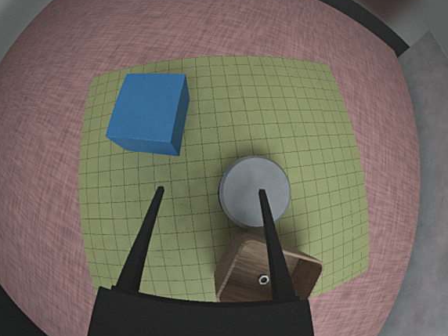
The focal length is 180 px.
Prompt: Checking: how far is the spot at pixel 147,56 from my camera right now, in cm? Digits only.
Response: 25.7

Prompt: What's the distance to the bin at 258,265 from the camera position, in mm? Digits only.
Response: 211

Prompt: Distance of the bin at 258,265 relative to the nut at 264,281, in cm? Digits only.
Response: 2.5

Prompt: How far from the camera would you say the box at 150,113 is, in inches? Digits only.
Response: 6.9

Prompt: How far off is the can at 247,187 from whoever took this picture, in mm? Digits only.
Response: 196

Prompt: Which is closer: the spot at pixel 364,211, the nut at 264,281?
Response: nut at 264,281

